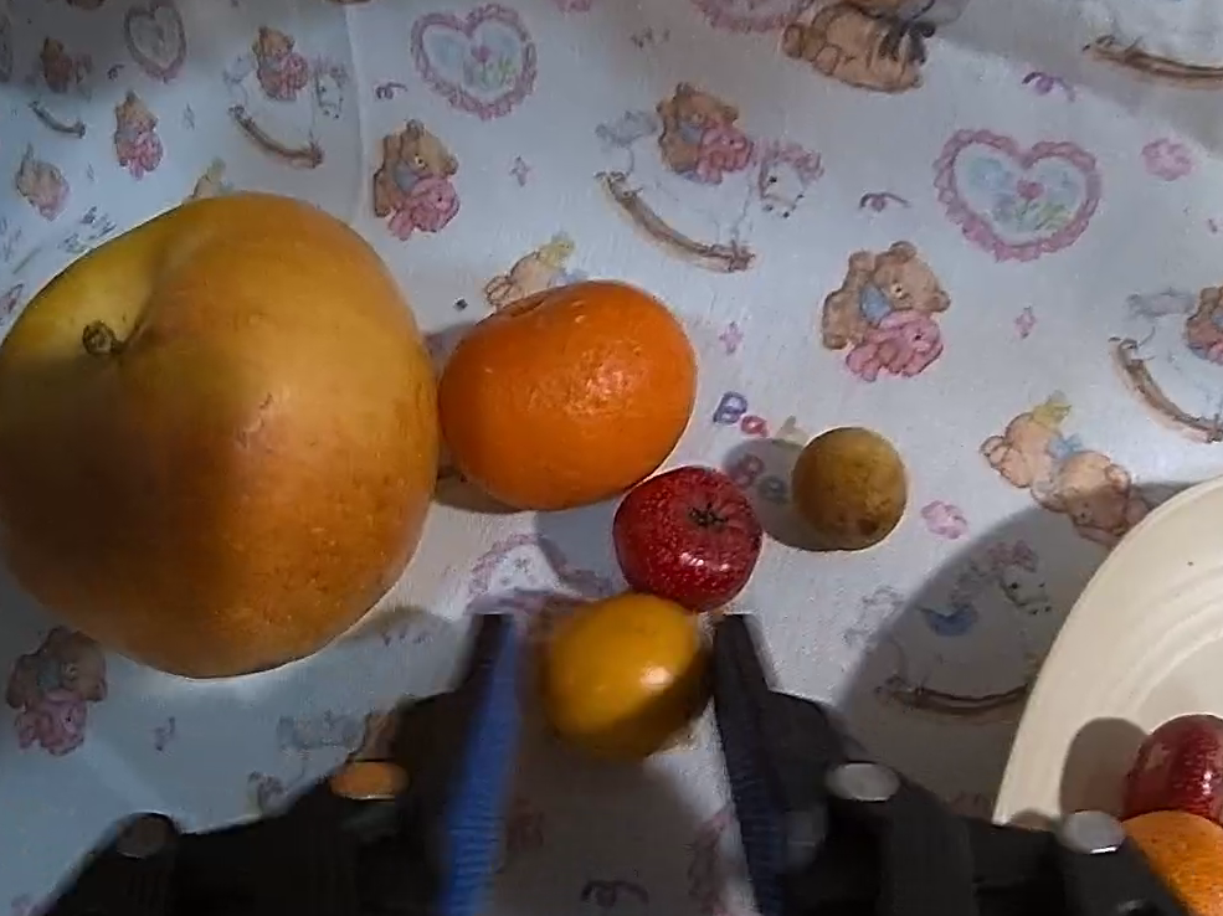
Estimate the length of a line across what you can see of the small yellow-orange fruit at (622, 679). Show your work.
Physical size ≈ 2.7 cm
Endpoints: (622, 593), (622, 761)
Size in pixels = 761 − 593 = 168 px
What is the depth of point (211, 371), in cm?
8.7
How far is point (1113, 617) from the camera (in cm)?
11.4
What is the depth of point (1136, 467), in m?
0.155
